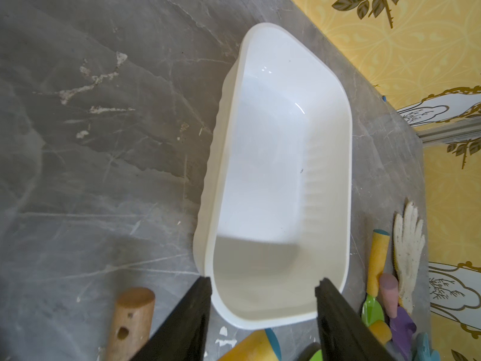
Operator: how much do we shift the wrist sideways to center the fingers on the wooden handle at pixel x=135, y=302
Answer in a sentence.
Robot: The left-right offset of the wooden handle at pixel x=135, y=302 with respect to the end effector is 7.8 centimeters to the left.
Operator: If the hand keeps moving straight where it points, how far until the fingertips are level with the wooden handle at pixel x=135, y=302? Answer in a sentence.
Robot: The forward offset of the wooden handle at pixel x=135, y=302 from the gripper's fingertips along the tool axis is 1.7 centimeters.
